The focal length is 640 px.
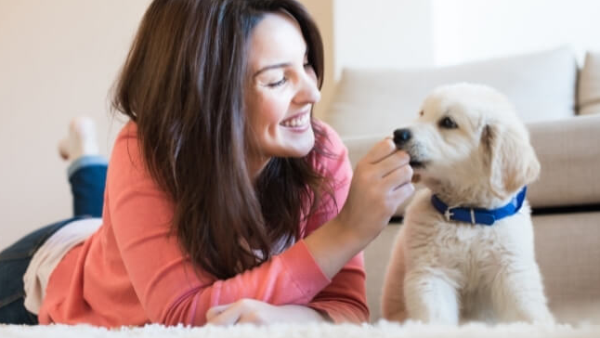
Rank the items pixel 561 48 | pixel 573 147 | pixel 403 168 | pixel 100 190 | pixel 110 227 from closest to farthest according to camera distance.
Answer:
pixel 403 168 < pixel 110 227 < pixel 573 147 < pixel 100 190 < pixel 561 48

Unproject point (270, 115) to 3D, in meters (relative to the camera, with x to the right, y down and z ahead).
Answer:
(-0.05, -0.09, 1.02)

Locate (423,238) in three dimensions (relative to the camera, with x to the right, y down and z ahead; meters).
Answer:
(0.22, 0.12, 1.15)

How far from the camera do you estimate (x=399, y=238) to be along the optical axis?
1.28m

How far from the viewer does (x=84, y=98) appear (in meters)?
3.44

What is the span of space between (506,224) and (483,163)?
116mm

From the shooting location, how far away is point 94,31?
3.44 meters

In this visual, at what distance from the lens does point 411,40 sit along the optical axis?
3.11 meters

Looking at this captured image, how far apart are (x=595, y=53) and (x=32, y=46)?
2794mm

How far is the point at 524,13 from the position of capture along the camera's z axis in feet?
9.91

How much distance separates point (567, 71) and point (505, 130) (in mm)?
1409

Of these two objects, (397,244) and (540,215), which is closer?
(397,244)

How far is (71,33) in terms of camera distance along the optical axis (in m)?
3.45

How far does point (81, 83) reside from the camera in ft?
11.3

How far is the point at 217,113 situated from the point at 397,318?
0.54 meters

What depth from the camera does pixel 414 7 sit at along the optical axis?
10.1 feet

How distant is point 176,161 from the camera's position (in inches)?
39.5

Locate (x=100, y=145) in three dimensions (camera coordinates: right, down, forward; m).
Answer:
(-1.09, -0.13, 3.48)

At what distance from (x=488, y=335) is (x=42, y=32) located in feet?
11.7

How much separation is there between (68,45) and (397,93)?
195 cm

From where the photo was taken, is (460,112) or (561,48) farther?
(561,48)

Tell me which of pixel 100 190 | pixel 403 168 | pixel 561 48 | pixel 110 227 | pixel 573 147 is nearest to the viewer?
pixel 403 168

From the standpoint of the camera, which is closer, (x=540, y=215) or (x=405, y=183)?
(x=405, y=183)
